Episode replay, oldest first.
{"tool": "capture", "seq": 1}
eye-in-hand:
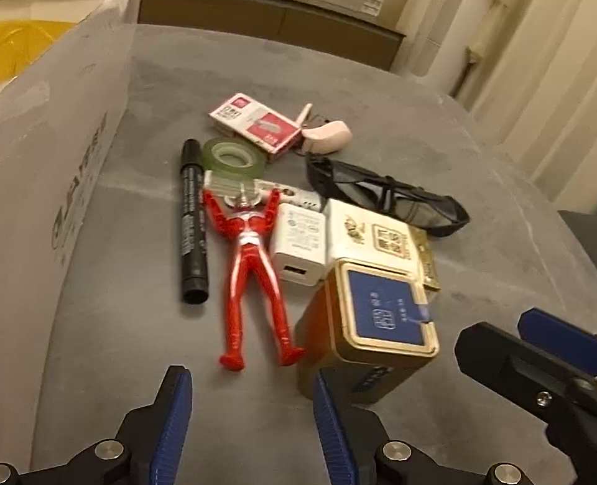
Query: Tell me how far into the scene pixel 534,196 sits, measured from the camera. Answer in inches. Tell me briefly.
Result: The camera is 20.3 inches from pixel 534,196.
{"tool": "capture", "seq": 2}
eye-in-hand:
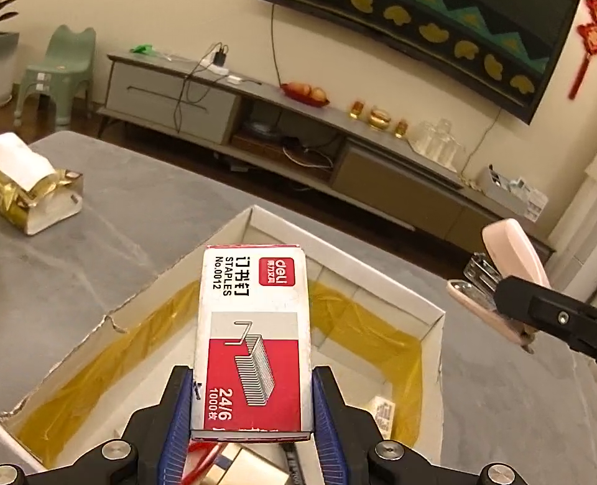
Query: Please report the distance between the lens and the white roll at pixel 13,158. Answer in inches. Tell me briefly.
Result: I'd say 14.4 inches.
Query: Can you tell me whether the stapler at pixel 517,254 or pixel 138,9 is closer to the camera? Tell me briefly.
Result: The stapler at pixel 517,254 is closest.
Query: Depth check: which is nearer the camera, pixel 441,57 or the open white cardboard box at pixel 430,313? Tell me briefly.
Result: The nearer one is the open white cardboard box at pixel 430,313.
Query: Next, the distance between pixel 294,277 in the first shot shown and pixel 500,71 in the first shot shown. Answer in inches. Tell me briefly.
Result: Straight line: 77.7 inches.
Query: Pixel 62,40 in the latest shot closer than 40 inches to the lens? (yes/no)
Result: no
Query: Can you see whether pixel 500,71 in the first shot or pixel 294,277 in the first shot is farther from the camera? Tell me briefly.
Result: Pixel 500,71 in the first shot lies farther out.
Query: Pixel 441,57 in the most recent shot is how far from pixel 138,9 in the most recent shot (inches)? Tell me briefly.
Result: Close to 58.8 inches.
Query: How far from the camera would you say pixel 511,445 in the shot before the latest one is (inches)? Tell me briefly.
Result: 7.5 inches from the camera.
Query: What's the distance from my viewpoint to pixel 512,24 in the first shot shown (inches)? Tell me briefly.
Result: Its depth is about 58.1 inches.
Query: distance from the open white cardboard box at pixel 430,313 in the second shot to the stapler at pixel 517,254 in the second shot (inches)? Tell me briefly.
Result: 8.1 inches
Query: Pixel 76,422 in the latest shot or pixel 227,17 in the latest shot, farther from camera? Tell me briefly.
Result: Pixel 227,17 in the latest shot.
